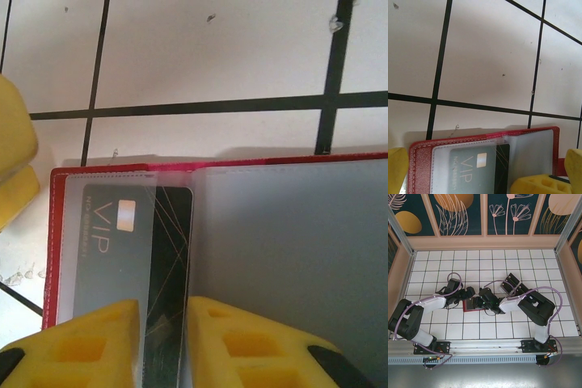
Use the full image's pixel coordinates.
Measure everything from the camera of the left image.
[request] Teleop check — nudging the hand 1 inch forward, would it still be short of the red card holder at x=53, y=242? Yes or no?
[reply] yes
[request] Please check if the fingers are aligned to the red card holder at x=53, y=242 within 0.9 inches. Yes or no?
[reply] no
